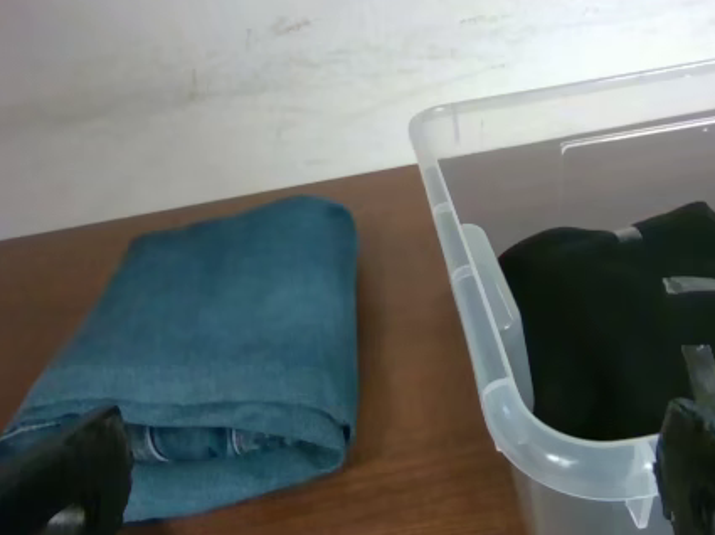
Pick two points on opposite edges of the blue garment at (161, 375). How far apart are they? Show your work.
True span: about 19.3 cm
Opposite edges: (17, 413), (356, 326)
Span in pixels = sqrt((356 - 17)^2 + (413 - 326)^2) = 350 px
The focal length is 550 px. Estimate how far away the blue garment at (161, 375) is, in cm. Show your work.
Depth = focal length * true span / span in pixels = 550 * 19.3 / 350 = 30.3 cm
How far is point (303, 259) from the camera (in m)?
0.385
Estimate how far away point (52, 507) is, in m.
0.074
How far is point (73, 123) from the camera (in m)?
0.581
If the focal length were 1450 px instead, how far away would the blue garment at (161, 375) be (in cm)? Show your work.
Depth = focal length * true span / span in pixels = 1450 * 19.3 / 350 = 80.0 cm
